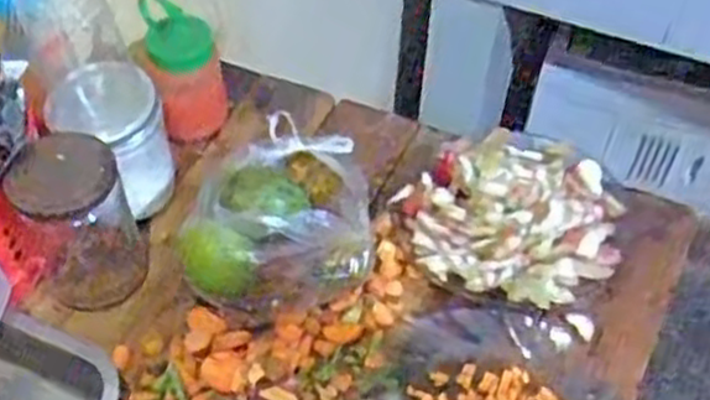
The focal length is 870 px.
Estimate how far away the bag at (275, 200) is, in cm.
69.6
